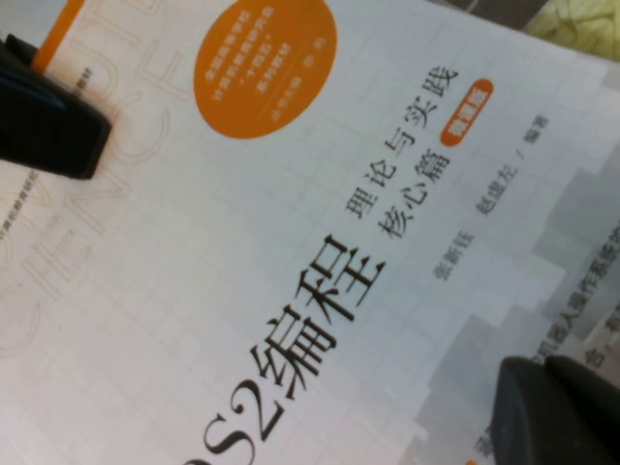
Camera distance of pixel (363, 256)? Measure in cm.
About 15.6cm.
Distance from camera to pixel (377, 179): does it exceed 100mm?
yes
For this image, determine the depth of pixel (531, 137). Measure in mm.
It's about 146mm away.
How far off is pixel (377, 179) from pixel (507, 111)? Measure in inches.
Estimated: 1.4in.
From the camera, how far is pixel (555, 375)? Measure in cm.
Its depth is about 10.6cm.
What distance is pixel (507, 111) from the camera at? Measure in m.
About 0.149m from the camera.
